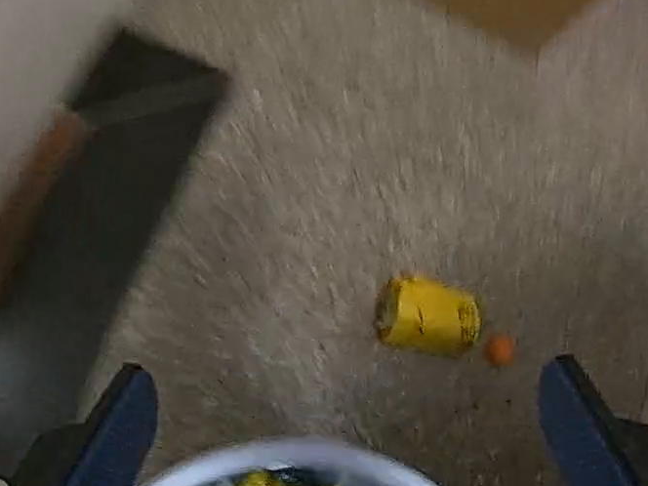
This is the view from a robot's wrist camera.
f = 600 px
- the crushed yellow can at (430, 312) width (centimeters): 7.3
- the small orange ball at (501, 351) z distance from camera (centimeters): 61.1
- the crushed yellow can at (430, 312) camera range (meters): 0.562
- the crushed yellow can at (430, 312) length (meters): 0.108
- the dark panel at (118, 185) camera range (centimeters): 56.0
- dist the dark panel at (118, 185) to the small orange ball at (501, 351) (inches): 16.8
